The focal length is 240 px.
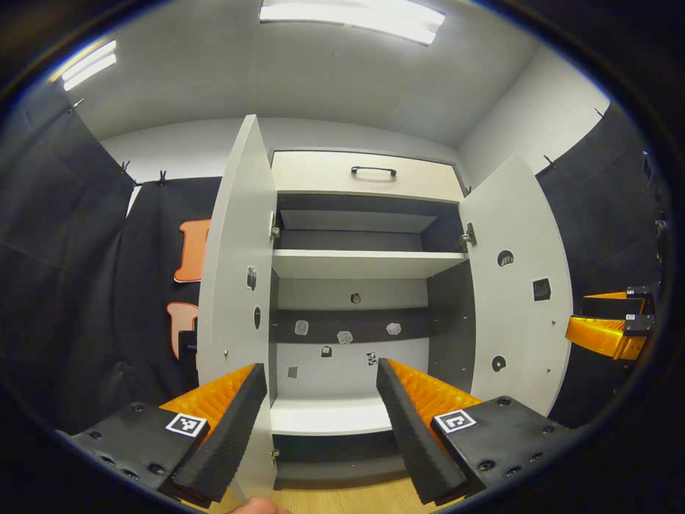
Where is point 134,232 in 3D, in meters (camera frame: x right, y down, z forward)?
(-0.711, -0.098, 0.568)

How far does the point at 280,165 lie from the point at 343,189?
99 millimetres

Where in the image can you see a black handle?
(373, 169)

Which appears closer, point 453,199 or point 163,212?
point 453,199

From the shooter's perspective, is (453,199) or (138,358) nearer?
(453,199)

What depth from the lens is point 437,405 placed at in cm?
6.6

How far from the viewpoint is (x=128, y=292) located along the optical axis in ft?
1.760

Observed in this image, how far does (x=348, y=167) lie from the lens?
12.30 inches

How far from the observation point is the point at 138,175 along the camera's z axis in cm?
74.7

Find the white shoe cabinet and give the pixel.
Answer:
(361, 262)

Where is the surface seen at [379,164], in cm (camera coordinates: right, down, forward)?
(5.8, -15.5, 32.1)

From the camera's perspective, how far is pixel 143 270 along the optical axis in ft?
1.851

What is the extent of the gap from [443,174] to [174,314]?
0.795m

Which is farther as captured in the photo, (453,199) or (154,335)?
(154,335)

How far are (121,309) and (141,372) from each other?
0.268 m

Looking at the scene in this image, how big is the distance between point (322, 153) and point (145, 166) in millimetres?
1096

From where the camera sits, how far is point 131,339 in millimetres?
508

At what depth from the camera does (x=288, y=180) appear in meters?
0.292

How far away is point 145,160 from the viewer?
0.786 meters
